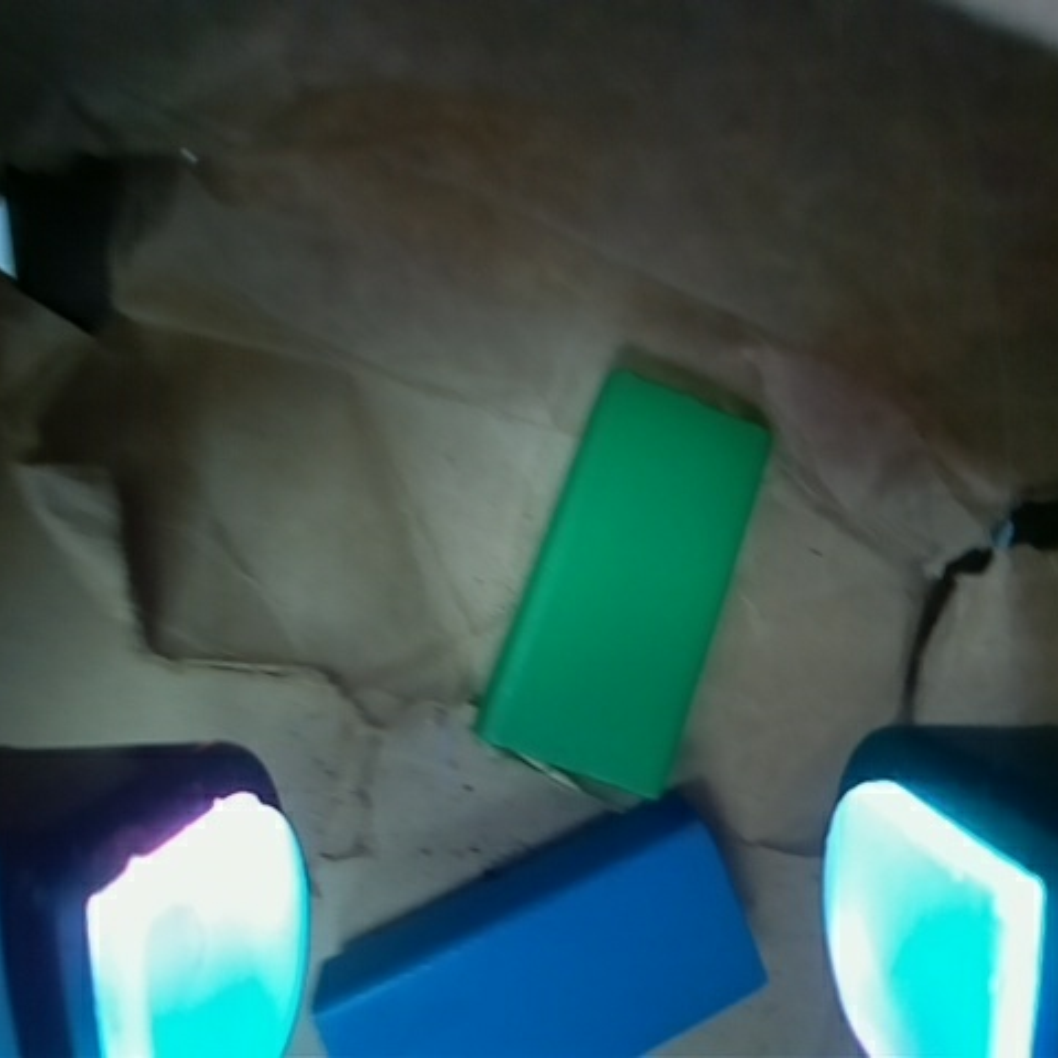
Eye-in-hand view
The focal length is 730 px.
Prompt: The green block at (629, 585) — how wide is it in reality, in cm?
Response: roughly 3.0 cm

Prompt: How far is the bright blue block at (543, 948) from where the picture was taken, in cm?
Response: roughly 10.6 cm

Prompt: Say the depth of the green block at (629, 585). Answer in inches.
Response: roughly 4.6 in

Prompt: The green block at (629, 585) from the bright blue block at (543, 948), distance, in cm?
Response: roughly 5.6 cm

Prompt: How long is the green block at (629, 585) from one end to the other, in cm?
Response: roughly 6.4 cm

